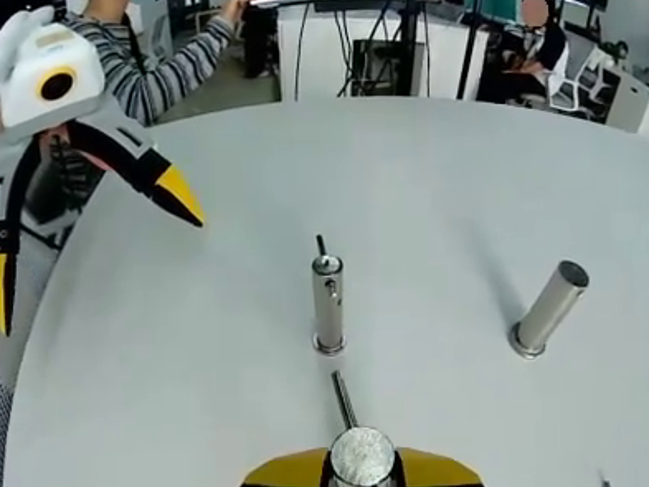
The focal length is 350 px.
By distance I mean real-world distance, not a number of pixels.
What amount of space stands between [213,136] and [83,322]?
28.3cm

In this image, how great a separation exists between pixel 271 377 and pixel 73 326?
16.1 centimetres

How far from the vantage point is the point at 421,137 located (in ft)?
1.294

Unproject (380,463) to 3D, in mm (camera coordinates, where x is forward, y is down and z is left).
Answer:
(88, 65, -16)

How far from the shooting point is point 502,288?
220 millimetres

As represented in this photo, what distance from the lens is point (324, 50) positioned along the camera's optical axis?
173.3 centimetres

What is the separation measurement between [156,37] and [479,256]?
3919 millimetres

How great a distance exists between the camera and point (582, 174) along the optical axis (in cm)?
36.0

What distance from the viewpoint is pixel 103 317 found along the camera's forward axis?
21.1 centimetres

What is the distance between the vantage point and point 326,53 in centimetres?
174.5

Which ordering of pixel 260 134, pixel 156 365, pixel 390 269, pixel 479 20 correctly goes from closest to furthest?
pixel 156 365, pixel 390 269, pixel 260 134, pixel 479 20

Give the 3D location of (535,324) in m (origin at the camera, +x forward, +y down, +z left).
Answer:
(0.167, 0.042, -0.119)

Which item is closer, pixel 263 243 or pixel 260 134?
pixel 263 243

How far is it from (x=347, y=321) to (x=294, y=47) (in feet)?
6.344

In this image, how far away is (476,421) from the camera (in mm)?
152

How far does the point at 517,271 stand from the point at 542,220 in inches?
3.46

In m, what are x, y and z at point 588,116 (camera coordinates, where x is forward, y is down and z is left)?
(2.595, -1.401, -2.562)

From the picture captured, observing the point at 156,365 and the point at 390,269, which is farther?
the point at 390,269

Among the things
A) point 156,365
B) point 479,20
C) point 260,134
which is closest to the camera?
point 156,365

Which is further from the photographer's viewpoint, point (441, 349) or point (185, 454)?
point (441, 349)

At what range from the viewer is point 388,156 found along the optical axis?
356 millimetres

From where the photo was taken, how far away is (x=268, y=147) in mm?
376
